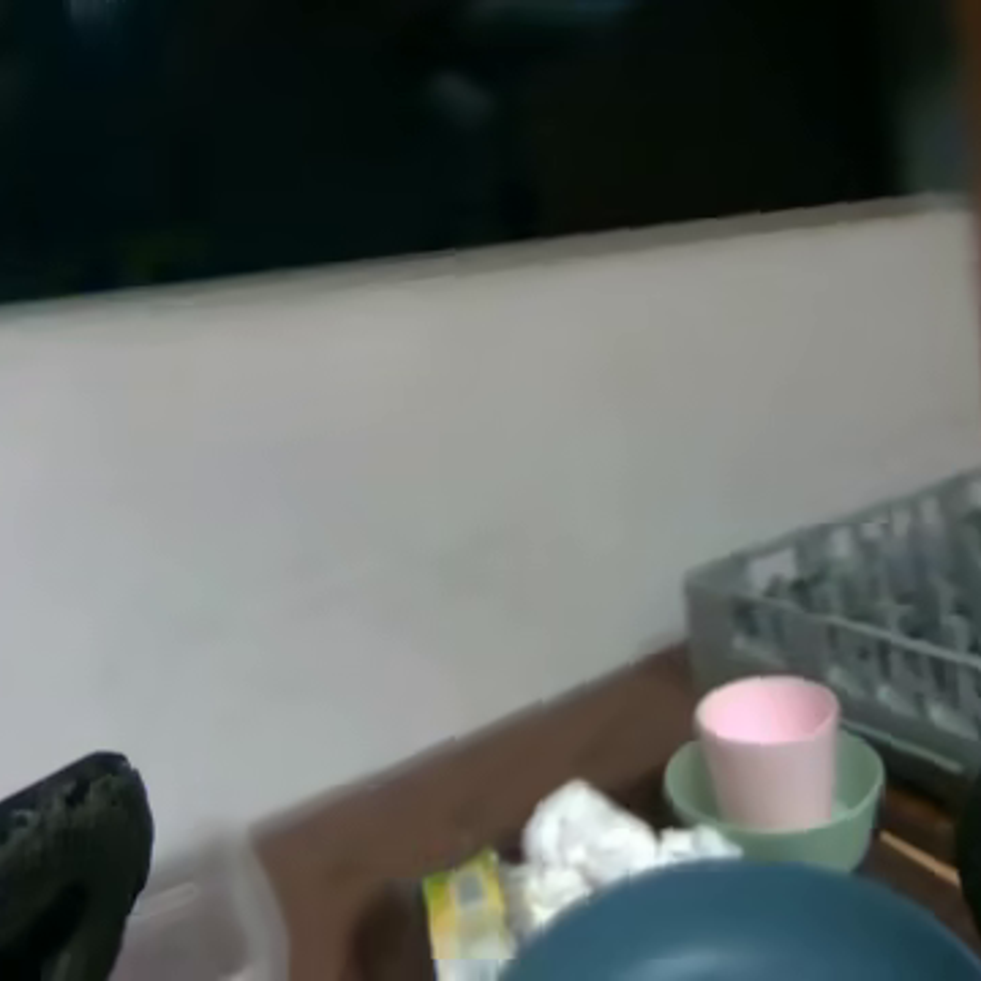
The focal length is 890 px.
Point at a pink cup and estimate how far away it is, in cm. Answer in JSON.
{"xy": [764, 718], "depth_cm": 50.9}
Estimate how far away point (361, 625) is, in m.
0.677
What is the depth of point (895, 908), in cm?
38.3
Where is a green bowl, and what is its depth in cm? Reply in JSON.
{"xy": [829, 846], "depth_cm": 45.3}
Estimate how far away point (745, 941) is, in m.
0.415
